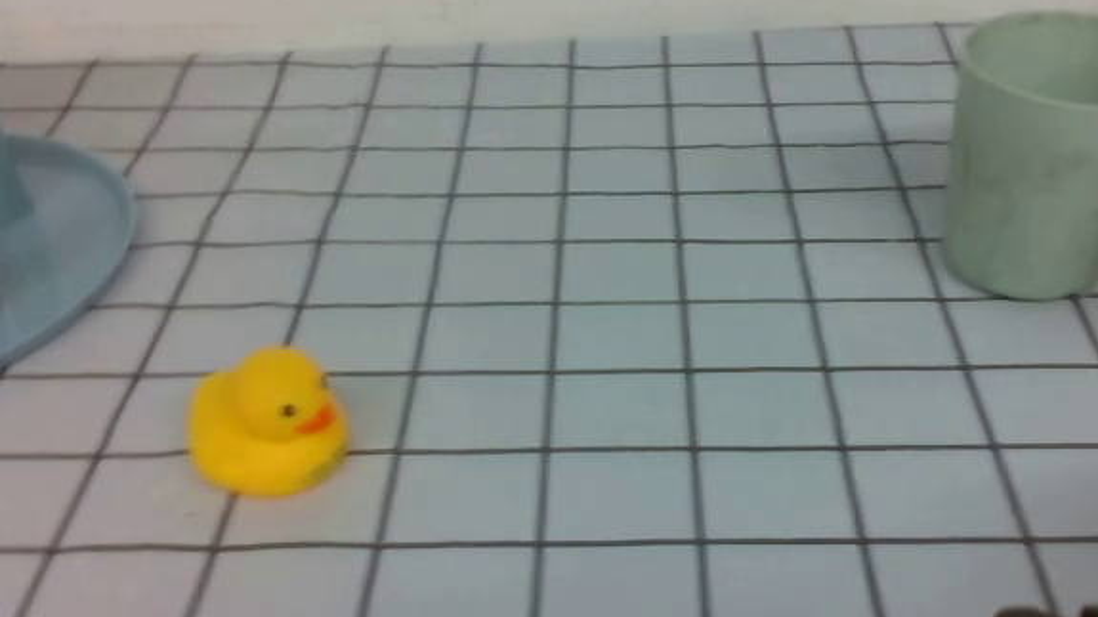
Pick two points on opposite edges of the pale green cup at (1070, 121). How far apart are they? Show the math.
Real size ≈ 9.9 cm
Endpoints: (1051, 298), (1082, 15)
Size in pixels = √((1082 - 1051)² + (298 - 15)²) = 285 px
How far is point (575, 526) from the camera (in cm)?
32.7
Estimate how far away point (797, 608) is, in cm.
30.6
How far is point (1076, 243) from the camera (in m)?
0.384
